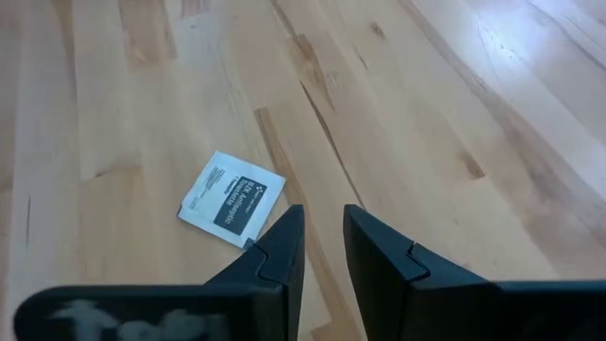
[request] From this vantage point, how far off is the spot at (179, 237) in m? Leave out the unit.
[reply] 0.195
[request] What's the camera's distance to the spot at (332, 176) in m? Leave out the unit.
[reply] 0.210
[request] Find out if the spot at (325, 251) is farther than 0.1 m from the camera
[reply] Yes.
[request] How far back from the lens is the spot at (247, 132) in m? Leave out the unit.
[reply] 0.229
[request] How much is the distance from the spot at (332, 176) to the spot at (325, 251) in m? Leave out the unit.
[reply] 0.051
[request] What's farther from the viewpoint: the spot at (266, 244) or the spot at (553, 258)?
[reply] spot at (553, 258)
[request] How far is the spot at (383, 141) from where the picture was taken in m? Leave out the unit.
[reply] 0.221
[request] Estimate how far the spot at (553, 258) lies from the spot at (383, 141) in the physical scene. Answer in m. Leave out the unit.
[reply] 0.123
